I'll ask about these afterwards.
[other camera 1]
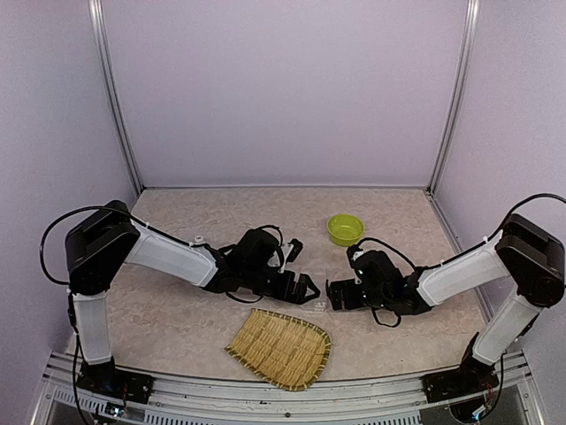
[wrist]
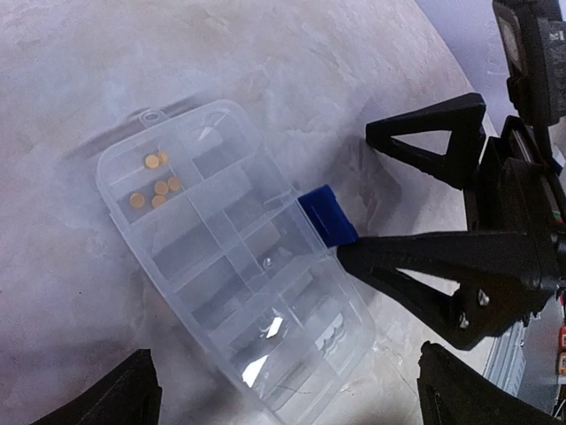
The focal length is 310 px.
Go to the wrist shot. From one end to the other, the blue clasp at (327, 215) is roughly 1.1 in.
